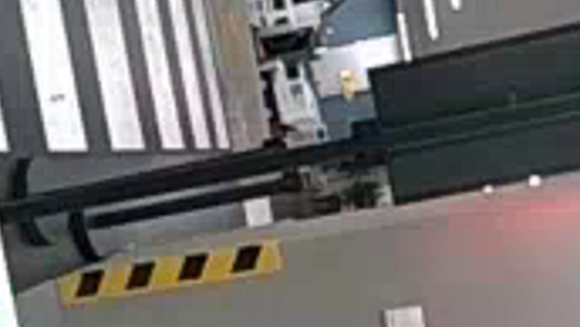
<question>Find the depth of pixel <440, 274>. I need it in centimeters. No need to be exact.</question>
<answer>243</answer>
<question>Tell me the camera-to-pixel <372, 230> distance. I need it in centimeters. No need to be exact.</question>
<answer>244</answer>
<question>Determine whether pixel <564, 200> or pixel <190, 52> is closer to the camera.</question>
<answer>pixel <564, 200></answer>
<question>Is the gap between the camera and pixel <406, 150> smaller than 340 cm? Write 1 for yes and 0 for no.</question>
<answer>1</answer>
